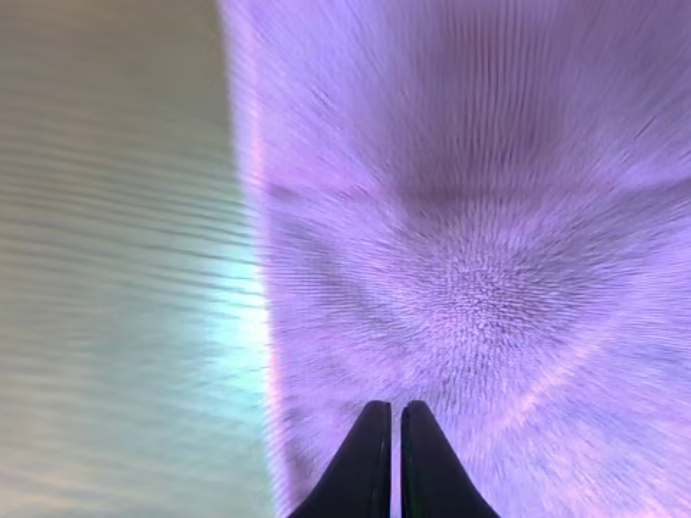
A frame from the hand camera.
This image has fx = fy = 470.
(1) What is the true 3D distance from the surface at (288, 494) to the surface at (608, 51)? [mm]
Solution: 178
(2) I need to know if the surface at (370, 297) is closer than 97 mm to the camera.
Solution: No
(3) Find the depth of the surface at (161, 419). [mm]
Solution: 172
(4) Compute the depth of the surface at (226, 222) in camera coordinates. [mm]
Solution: 149
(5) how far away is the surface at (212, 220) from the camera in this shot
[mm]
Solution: 149
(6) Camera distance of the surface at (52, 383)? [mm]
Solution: 174
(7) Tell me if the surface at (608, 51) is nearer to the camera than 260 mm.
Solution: Yes
